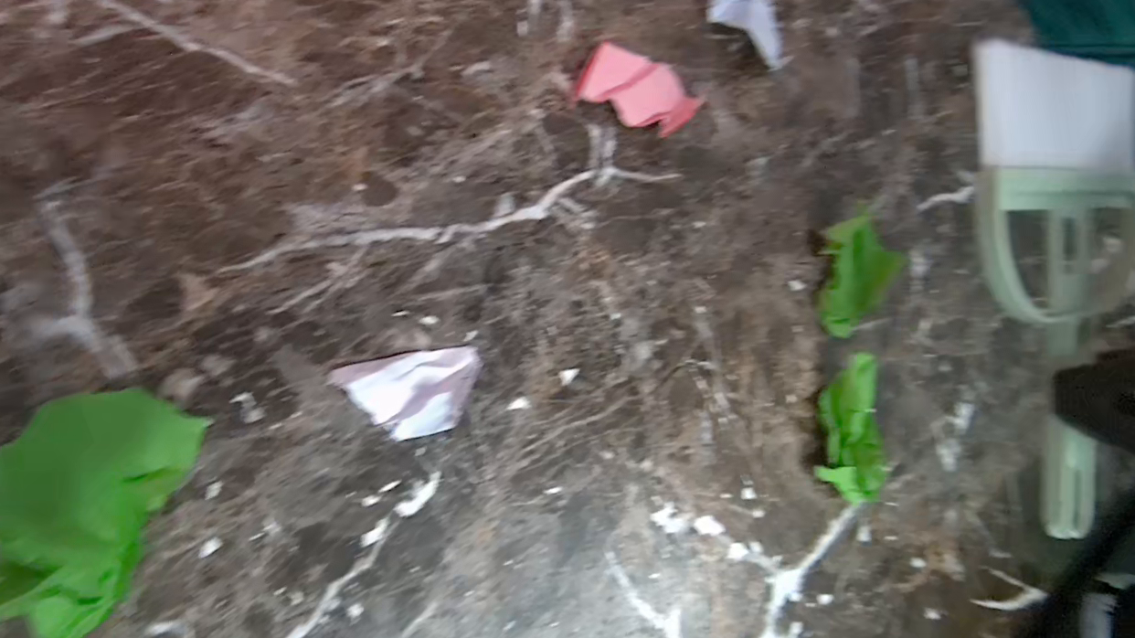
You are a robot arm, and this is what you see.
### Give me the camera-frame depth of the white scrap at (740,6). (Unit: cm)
35.9 cm

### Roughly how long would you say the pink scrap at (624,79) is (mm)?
63 mm

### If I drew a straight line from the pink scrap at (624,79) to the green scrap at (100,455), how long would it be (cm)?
28.5 cm

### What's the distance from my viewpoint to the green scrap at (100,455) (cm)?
21.5 cm

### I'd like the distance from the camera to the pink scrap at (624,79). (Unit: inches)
13.3 in

